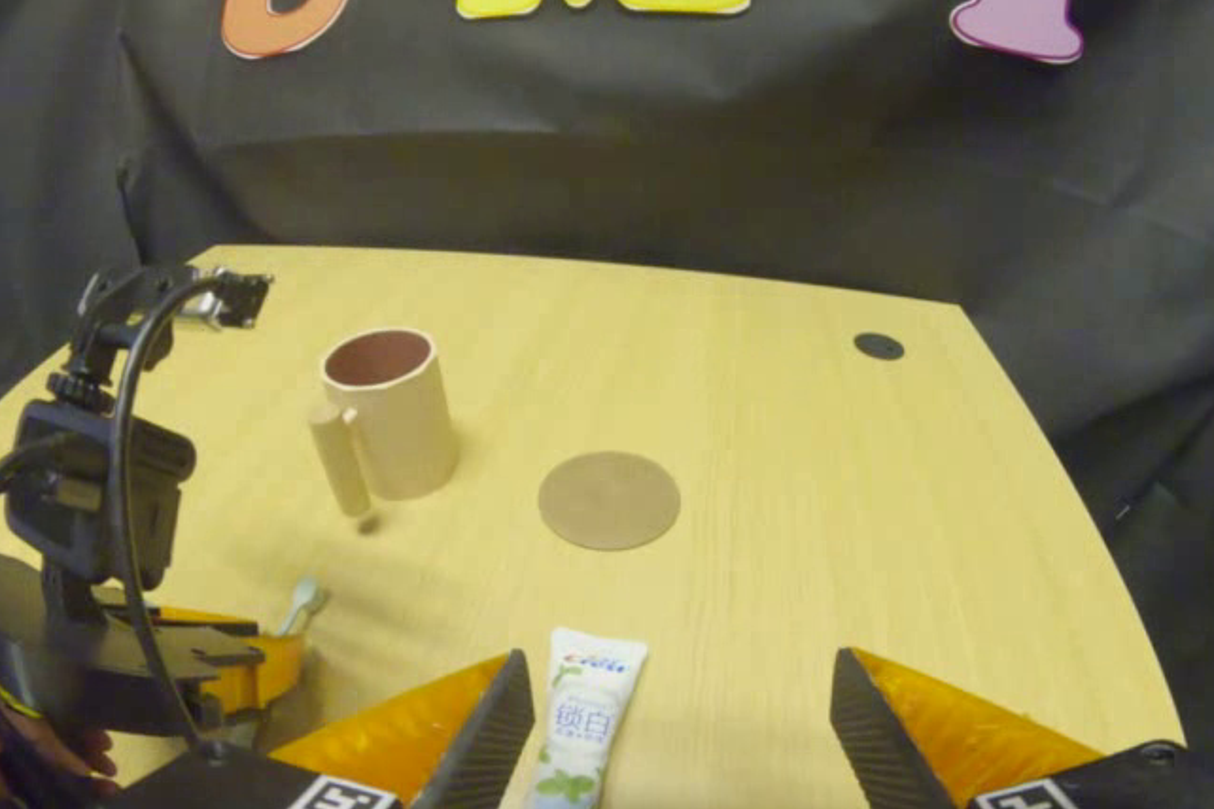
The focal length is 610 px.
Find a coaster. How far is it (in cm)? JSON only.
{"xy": [609, 499], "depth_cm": 36.9}
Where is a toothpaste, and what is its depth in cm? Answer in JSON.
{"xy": [592, 664], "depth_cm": 25.9}
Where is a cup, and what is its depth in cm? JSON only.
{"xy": [382, 428], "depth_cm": 30.9}
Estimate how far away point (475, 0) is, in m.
0.537
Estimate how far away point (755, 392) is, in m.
0.496
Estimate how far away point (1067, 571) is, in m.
0.341
